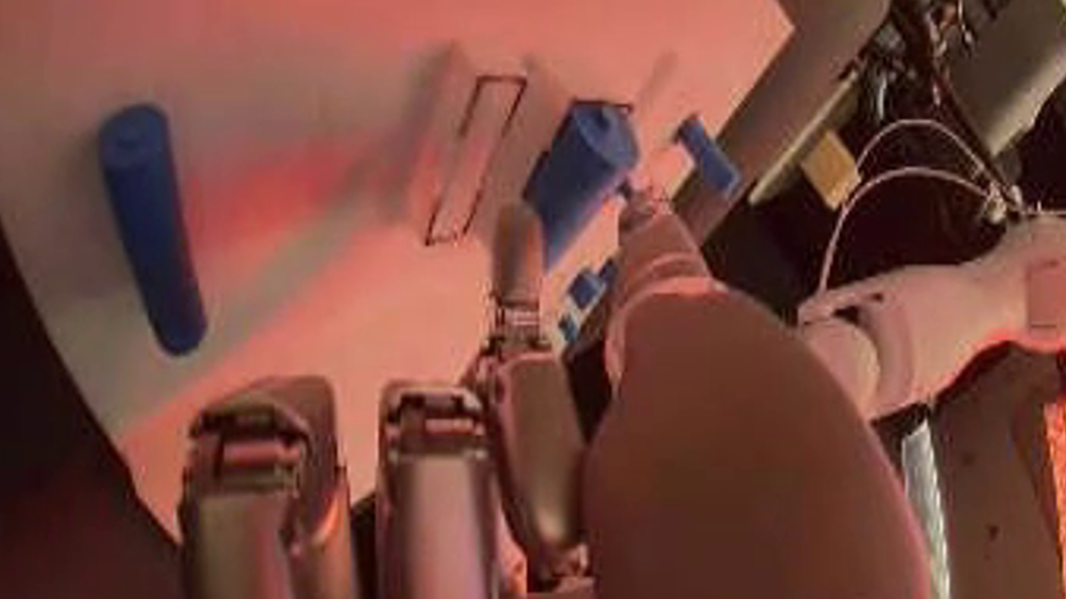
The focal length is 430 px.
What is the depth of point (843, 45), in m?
0.432
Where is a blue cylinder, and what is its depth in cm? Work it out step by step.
Pixel: (594, 149)
Endpoints: (539, 159), (604, 198)
Apparent size = sqrt((604 - 539)**2 + (198 - 159)**2) = 76 px
Real size ~ 2.5 cm
Depth = focal length * real size / apparent size = 430 * 2.5 / 76 = 14.1 cm
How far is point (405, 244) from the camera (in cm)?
14.8
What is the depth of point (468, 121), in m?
0.112
